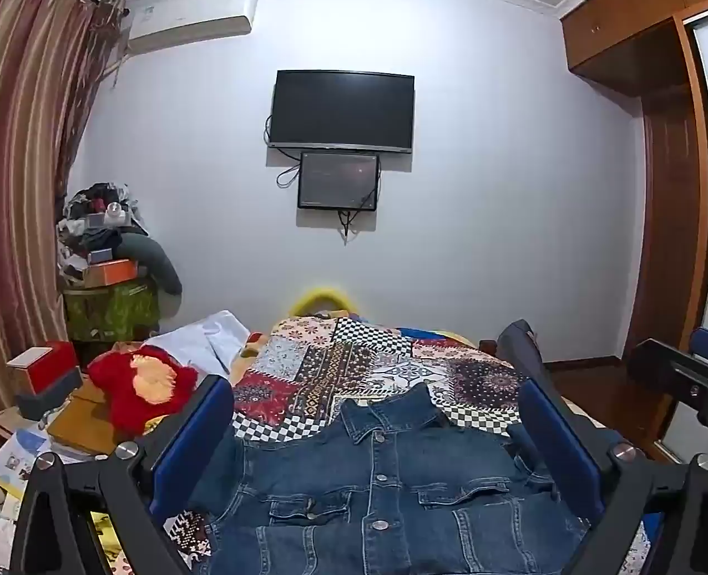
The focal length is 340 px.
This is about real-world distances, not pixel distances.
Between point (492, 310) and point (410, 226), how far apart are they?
2.298 feet

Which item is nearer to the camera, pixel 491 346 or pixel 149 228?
pixel 491 346

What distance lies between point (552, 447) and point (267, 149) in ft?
6.068

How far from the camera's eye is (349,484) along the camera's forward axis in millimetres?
460

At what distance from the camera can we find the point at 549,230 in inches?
70.49

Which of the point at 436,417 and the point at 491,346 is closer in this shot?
the point at 436,417

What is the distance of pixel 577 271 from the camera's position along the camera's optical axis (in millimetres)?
1851

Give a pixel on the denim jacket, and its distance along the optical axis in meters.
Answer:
(374, 505), 0.398 meters

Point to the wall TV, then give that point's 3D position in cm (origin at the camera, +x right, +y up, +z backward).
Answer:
(341,109), at (-7.5, 91.3, -158.1)

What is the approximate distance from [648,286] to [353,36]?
2.483 m

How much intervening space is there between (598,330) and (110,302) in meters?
2.981

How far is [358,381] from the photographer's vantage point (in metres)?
0.763

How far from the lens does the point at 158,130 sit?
1.616 meters

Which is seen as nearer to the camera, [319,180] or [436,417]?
[436,417]

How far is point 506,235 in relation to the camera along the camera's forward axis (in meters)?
1.795

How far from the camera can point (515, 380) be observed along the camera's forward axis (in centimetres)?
78.3

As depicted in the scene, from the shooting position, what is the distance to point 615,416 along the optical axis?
1.381 meters

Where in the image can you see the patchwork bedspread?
(374,361)

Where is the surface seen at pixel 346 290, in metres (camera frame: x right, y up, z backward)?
(-0.041, -0.018, -1.848)

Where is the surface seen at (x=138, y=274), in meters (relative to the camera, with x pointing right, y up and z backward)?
(-1.135, 0.063, -1.530)
